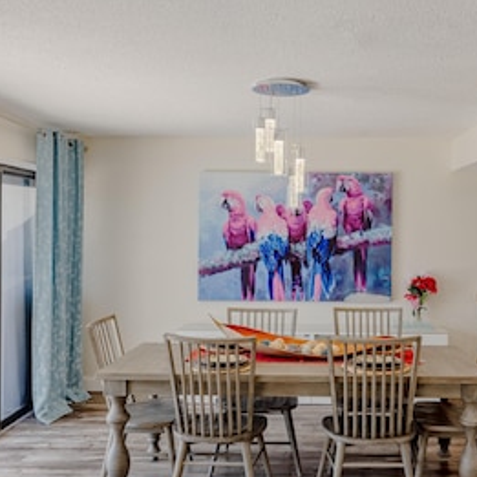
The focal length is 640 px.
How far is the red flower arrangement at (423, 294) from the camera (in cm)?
566.0
